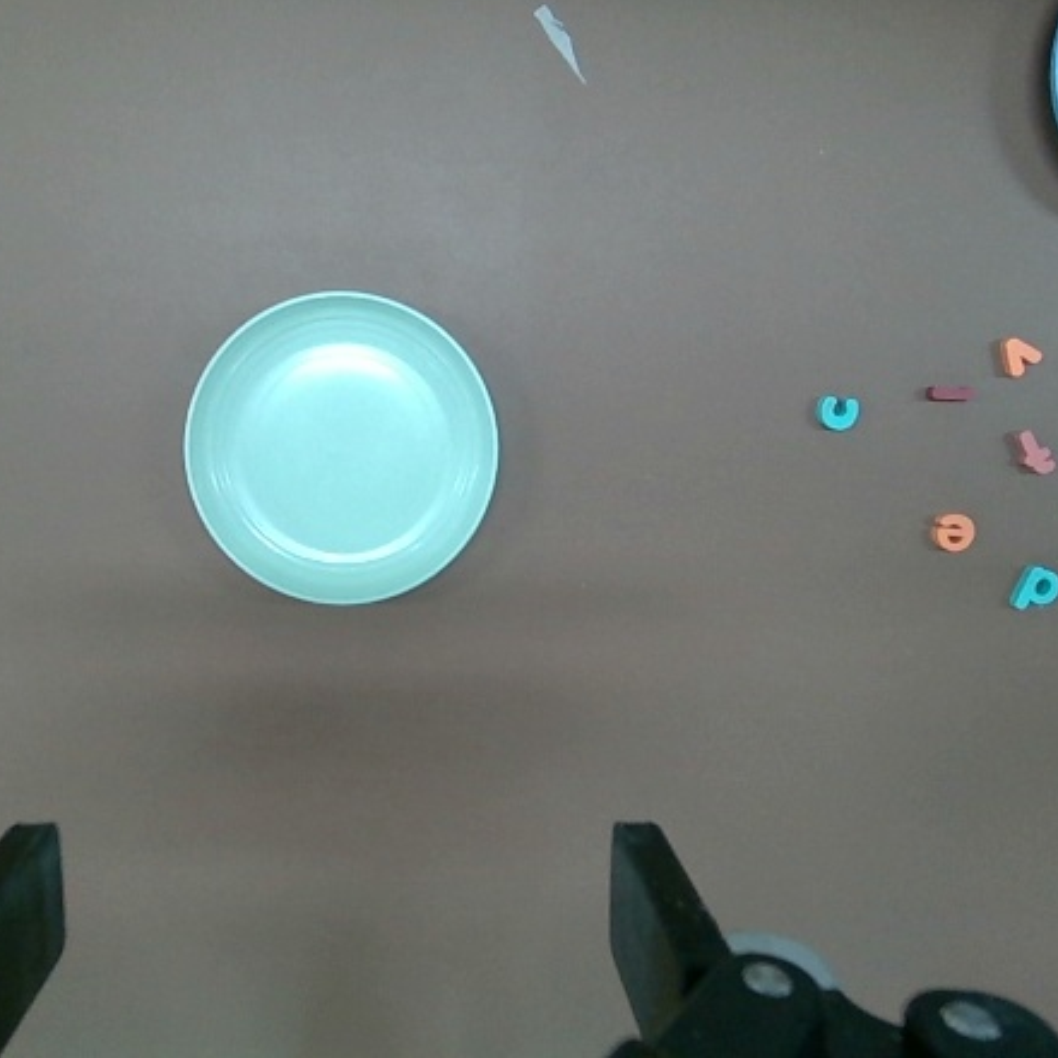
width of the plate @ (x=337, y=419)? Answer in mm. 196 millimetres
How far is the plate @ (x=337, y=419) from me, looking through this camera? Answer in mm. 607 millimetres
